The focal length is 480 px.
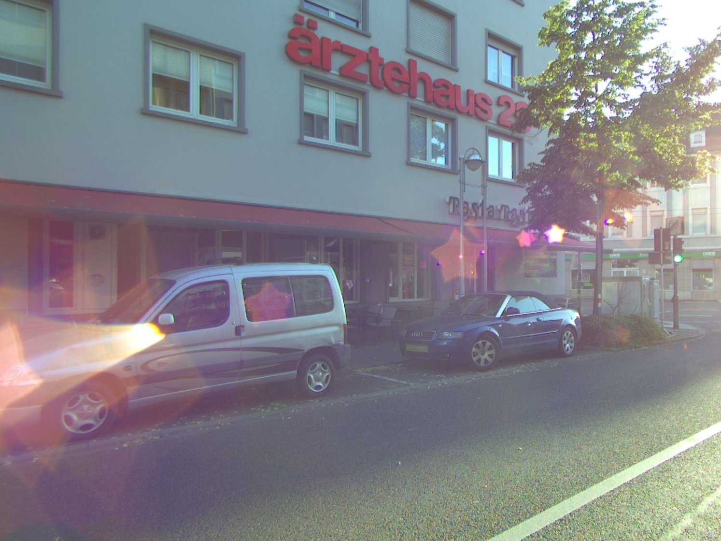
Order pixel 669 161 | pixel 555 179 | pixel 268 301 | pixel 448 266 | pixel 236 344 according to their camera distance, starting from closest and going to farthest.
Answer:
pixel 236 344
pixel 268 301
pixel 669 161
pixel 555 179
pixel 448 266

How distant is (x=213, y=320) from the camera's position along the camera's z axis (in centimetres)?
564

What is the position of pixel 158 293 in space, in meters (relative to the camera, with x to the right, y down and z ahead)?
(-2.20, 0.25, 5.32)

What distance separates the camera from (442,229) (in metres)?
12.6

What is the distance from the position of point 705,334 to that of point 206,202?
1329cm

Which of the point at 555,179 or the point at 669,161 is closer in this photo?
the point at 669,161

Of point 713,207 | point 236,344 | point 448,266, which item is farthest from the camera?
point 713,207

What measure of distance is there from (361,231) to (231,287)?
4664mm

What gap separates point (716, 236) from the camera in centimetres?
3544

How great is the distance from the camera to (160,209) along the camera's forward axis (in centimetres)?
802

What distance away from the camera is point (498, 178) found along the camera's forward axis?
15670 millimetres

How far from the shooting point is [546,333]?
9428 mm

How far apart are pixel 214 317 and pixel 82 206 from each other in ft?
10.5

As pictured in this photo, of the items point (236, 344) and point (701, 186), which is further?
point (701, 186)

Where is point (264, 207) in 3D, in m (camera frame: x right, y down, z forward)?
(-2.03, -1.29, 10.31)

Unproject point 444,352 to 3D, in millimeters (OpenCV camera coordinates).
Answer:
(1408, 1316, 7864)

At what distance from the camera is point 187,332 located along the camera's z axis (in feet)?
17.7

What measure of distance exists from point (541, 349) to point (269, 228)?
20.7ft

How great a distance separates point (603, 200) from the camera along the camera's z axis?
13870mm

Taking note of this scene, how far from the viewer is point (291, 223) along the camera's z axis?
910cm

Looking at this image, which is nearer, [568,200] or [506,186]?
[568,200]

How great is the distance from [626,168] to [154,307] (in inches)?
407

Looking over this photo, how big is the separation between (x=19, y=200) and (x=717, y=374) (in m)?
10.7
